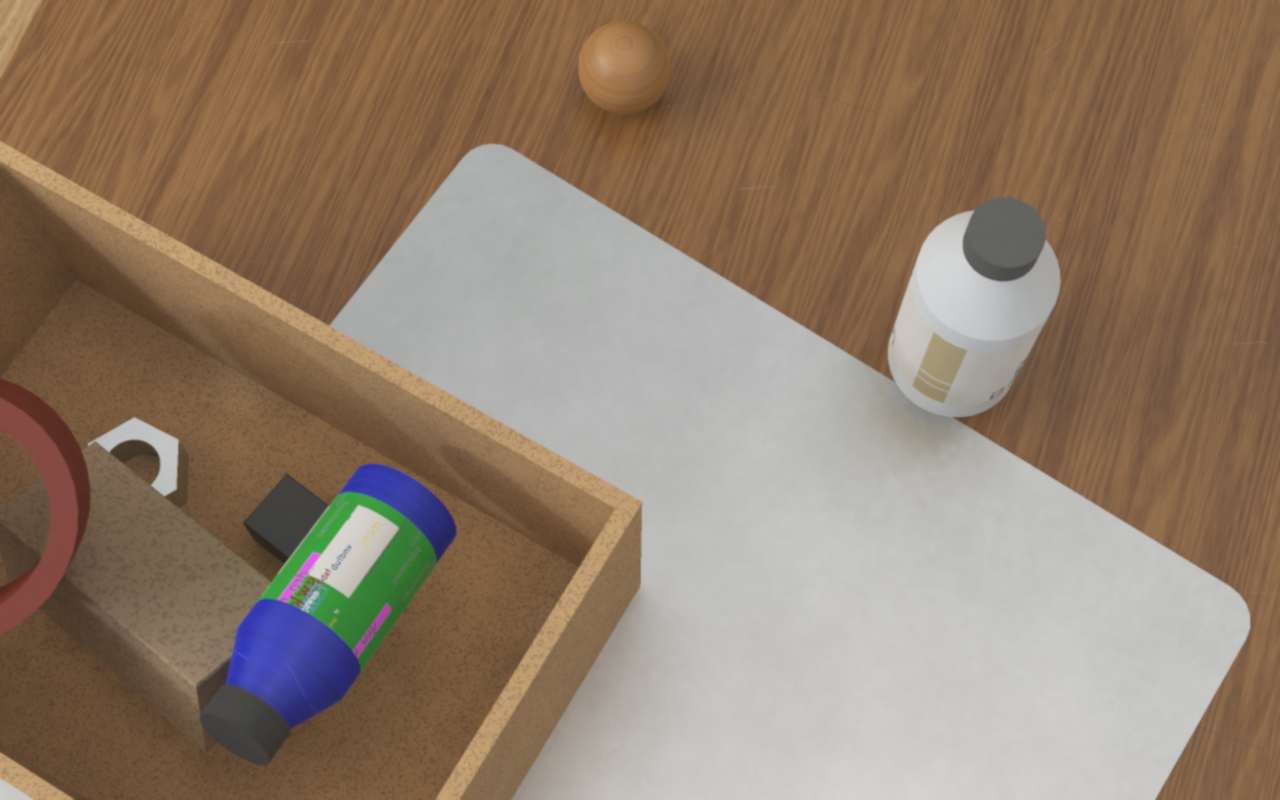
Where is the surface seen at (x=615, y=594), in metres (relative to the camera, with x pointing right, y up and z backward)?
(-0.010, -0.077, -0.733)

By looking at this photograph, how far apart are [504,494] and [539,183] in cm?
17.6

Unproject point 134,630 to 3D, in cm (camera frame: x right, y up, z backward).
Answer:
(-19.0, -8.7, -69.2)

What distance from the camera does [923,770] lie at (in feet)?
2.498

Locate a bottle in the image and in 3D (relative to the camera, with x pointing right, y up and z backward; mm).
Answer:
[974,308], at (132, 36, -726)

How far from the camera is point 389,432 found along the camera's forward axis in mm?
763

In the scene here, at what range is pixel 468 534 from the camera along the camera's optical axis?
2.602 ft

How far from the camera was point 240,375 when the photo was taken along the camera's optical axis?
81.9 centimetres

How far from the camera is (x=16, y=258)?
0.780 m

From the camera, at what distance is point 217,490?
2.623ft

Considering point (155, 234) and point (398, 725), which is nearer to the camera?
point (155, 234)

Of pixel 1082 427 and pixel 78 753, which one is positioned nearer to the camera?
pixel 78 753

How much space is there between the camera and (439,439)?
0.728m

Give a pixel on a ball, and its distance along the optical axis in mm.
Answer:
(624, 67), 833 mm

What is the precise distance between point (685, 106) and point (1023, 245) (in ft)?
0.732

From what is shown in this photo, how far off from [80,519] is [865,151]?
39.8 cm

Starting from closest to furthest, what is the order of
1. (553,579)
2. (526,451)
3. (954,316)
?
1. (526,451)
2. (954,316)
3. (553,579)

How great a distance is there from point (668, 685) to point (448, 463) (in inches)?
5.19

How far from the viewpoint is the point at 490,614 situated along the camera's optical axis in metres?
0.781
